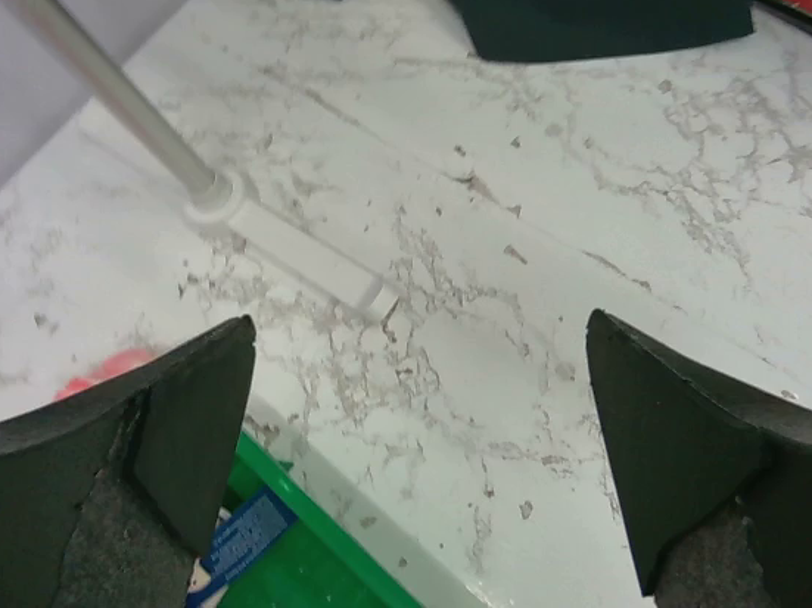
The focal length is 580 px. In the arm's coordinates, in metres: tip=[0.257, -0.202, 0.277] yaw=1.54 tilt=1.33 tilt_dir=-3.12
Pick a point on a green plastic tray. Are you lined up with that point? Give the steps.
Green plastic tray: pixel (317, 567)
Where the gripper would land if lowered vertically: (512, 452)
Error right in the picture ≈ -0.130 m
Error up in the picture ≈ -0.069 m
Picture right, in the arm's axes = (cos(yaw), sin(yaw)) = (cos(1.54), sin(1.54)) = (0.031, 1.000)
Picture up, in the arm's axes = (-sin(yaw), cos(yaw)) = (-1.000, 0.031)
Move = error right × picture right + error up × picture up = -0.130 × (0.031, 1.000) + (-0.069) × (-1.000, 0.031) = (0.065, -0.132) m
New position = tip + move = (0.257, -0.202) + (0.065, -0.132) = (0.322, -0.334) m
Length of the move = √(0.065² + (-0.132)²) = 0.147 m
Lined up (within 0.02 m)? 0.147 ≥ 0.02, so no
